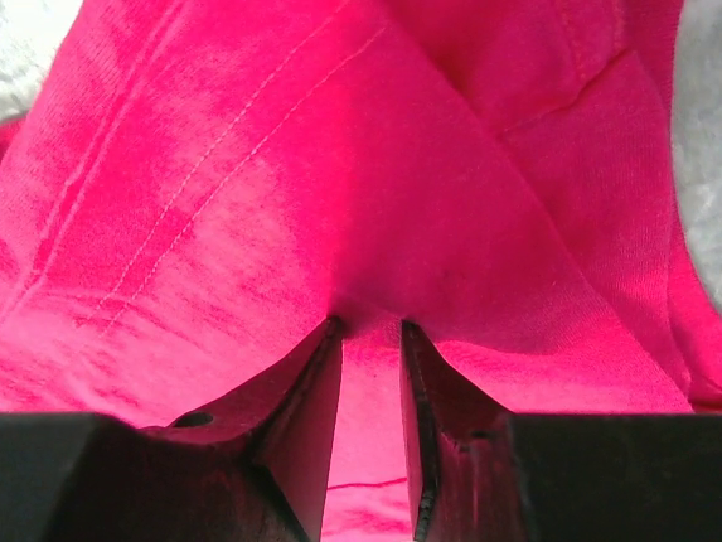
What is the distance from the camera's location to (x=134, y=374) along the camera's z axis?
17.4 cm

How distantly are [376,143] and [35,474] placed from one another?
0.302ft

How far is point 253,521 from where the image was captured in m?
0.066

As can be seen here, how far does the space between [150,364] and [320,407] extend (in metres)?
0.082

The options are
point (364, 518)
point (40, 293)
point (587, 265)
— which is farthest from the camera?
point (364, 518)

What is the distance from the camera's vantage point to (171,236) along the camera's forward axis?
136mm

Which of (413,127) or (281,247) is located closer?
(413,127)

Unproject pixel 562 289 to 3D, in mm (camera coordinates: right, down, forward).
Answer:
(54, 5, 129)

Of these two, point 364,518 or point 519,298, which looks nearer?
point 519,298

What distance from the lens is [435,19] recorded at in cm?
9.4

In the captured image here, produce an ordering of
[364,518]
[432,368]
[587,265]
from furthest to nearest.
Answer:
1. [364,518]
2. [587,265]
3. [432,368]

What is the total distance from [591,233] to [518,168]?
27mm

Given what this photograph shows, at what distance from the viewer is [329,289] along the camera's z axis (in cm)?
14.0

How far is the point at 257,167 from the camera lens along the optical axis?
11.9 centimetres

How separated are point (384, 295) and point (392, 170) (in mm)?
39

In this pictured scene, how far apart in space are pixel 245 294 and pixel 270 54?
69 millimetres

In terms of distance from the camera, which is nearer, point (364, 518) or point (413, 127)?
point (413, 127)

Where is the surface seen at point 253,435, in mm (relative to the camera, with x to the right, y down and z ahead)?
(-14, 22, 66)

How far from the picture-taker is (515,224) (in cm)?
12.0

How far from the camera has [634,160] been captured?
10.6 centimetres

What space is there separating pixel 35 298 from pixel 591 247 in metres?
0.157

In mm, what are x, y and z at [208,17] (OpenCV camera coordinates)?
(-30, -50, 99)

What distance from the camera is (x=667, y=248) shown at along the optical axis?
0.120 meters
